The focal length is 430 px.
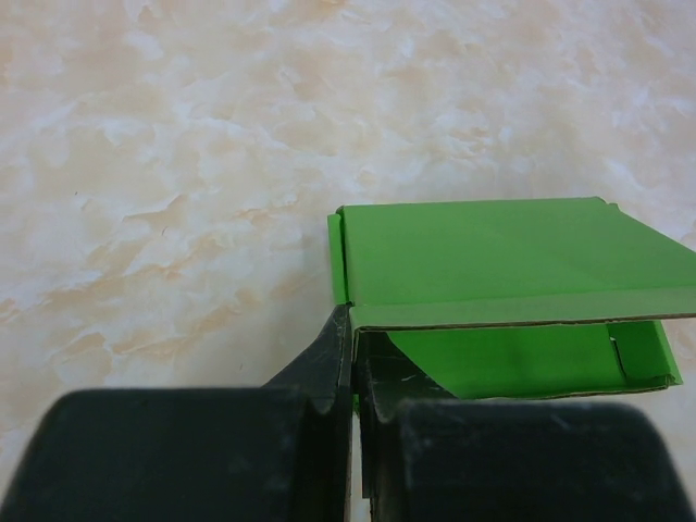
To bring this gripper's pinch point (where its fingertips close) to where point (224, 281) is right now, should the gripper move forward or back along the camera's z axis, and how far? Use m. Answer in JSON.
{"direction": "forward", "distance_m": 0.037}

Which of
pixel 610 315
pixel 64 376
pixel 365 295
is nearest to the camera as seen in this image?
pixel 610 315

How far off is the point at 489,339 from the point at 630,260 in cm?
6.4

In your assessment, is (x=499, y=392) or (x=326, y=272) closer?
(x=499, y=392)

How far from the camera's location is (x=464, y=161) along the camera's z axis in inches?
9.28

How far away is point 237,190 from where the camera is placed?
205 millimetres

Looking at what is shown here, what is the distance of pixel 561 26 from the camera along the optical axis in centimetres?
30.0

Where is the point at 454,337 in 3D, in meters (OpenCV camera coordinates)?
(0.044, 0.033, 0.186)

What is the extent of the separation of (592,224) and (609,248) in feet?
0.071

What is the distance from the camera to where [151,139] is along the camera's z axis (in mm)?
209

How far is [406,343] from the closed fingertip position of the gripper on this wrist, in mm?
45

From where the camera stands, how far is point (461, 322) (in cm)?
11.2

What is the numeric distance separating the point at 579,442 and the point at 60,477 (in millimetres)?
38

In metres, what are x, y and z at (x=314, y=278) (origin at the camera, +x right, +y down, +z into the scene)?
(-0.018, 0.008, 0.194)

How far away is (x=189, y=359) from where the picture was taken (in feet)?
0.563

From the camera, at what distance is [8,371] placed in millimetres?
159

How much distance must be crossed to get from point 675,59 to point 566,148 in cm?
14.4

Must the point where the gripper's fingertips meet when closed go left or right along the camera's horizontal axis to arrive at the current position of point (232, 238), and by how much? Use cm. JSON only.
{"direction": "left", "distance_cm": 5.7}

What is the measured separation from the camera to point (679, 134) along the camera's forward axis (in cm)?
27.4

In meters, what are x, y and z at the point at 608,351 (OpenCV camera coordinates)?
(0.111, 0.039, 0.183)

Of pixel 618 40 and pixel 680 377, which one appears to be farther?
pixel 618 40

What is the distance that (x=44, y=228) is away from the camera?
0.183m

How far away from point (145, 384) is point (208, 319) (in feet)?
0.112

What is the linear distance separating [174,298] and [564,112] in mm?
251

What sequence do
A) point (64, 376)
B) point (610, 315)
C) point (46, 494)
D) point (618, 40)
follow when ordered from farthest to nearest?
point (618, 40), point (64, 376), point (610, 315), point (46, 494)

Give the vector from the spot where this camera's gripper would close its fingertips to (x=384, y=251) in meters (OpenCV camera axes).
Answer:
(0.010, -0.023, 0.005)

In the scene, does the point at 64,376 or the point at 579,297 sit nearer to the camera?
the point at 579,297
